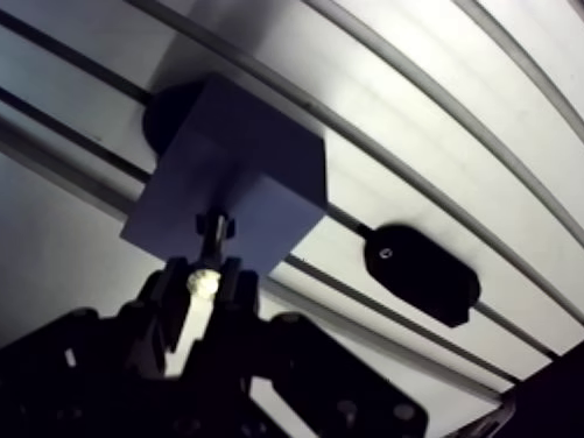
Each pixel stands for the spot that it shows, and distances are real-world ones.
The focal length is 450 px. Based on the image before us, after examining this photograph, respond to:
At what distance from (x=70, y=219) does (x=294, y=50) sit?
187 mm

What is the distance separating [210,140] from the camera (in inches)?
7.13

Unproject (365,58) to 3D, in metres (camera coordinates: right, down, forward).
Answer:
(0.039, -0.085, 0.224)

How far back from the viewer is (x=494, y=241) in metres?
0.30

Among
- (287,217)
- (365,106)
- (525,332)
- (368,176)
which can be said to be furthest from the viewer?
(525,332)

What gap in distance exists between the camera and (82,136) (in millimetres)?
265

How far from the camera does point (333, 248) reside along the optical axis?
0.995 feet

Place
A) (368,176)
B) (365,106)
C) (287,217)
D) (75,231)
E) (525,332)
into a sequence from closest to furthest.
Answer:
(287,217)
(365,106)
(368,176)
(75,231)
(525,332)

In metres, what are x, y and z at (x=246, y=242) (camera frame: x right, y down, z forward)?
(-0.022, 0.011, 0.212)

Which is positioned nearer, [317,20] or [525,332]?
[317,20]

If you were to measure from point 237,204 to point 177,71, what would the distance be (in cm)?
9.0

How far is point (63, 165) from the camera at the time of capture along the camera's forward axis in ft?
0.89

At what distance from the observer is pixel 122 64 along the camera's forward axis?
0.23m

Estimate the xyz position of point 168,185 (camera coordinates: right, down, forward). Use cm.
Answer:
(-5.5, -1.5, 19.4)

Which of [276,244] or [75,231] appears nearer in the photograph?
[276,244]

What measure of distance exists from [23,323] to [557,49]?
1.565ft

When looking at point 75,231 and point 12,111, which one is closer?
point 12,111

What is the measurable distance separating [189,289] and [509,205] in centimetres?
21.8

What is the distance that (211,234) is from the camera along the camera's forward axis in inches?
7.53

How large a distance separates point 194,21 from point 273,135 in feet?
0.25

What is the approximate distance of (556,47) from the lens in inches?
8.18

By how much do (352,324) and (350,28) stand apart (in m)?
0.23

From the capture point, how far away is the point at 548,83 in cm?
22.8
